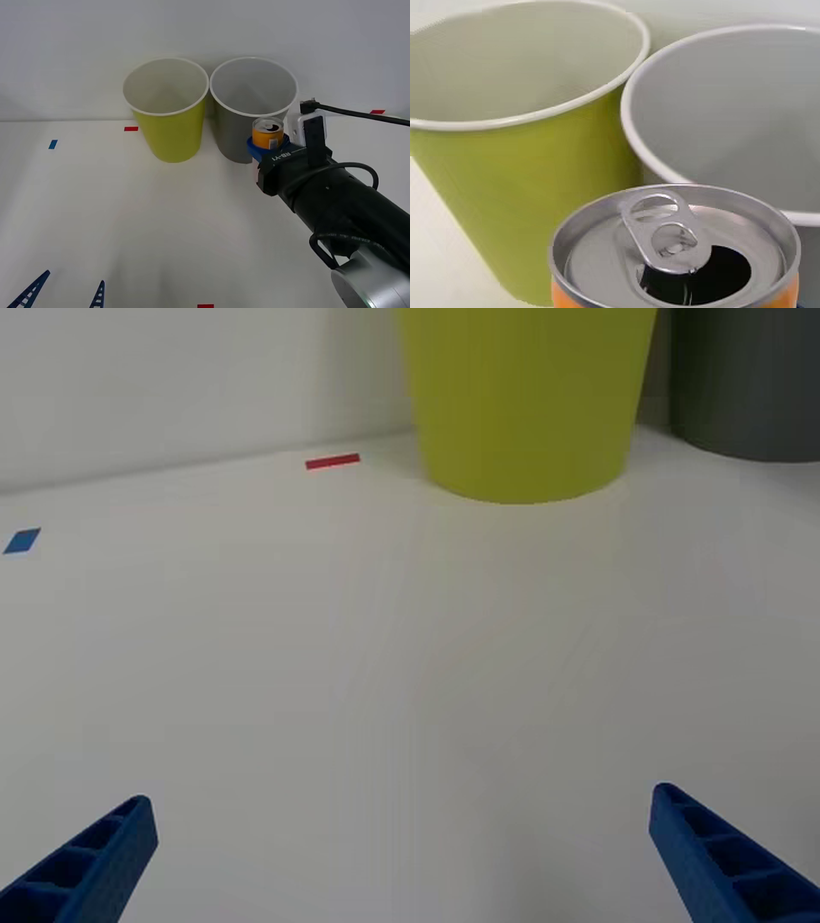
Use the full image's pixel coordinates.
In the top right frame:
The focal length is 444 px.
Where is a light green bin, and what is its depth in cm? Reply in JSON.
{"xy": [517, 133], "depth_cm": 26.0}
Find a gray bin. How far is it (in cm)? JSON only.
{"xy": [786, 145], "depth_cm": 40.2}
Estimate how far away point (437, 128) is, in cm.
25.4
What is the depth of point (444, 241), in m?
0.491
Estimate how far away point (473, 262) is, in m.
0.467
